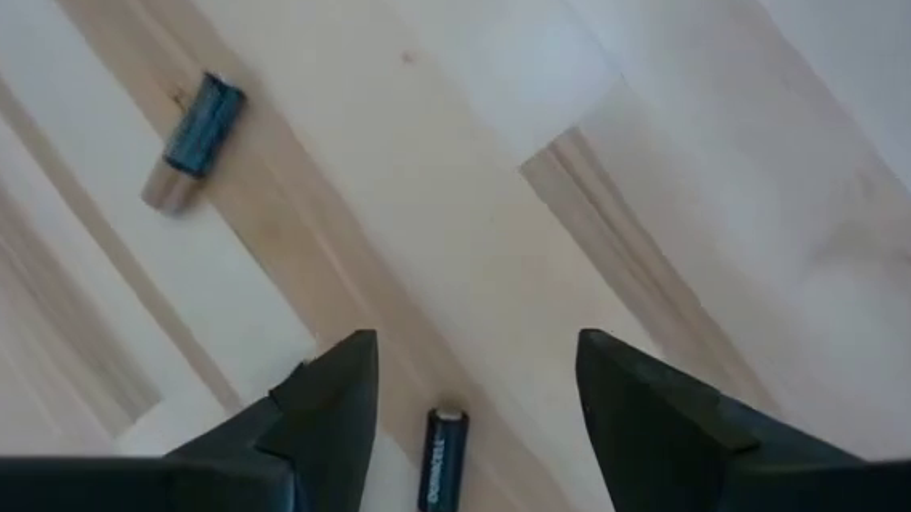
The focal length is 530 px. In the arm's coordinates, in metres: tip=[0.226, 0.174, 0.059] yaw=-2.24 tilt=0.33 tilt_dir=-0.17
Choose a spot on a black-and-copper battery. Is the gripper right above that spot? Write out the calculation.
Black-and-copper battery: pixel (445, 419)
Going straight down, the gripper lands at: (488, 309)
Gap right in the image: about -0.013 m
Gap up in the image: about -0.035 m
Image right, in the arm's axes = (cos(yaw), sin(yaw)) = (cos(-2.24), sin(-2.24)) = (-0.620, -0.784)
Image up, in the arm's axes = (-sin(yaw), cos(yaw)) = (0.784, -0.620)
Move = gap right * image right + gap up * image up = -0.013 * (-0.620, -0.784) + (-0.035) * (0.784, -0.620) = (-0.019, 0.032) m
New position = tip + move = (0.226, 0.174) + (-0.019, 0.032) = (0.207, 0.206) m
Distance to move = sqrt((-0.019)^2 + 0.032^2) = 0.037 m
Lined up (within 0.02 m)? 0.037 >= 0.02, so no
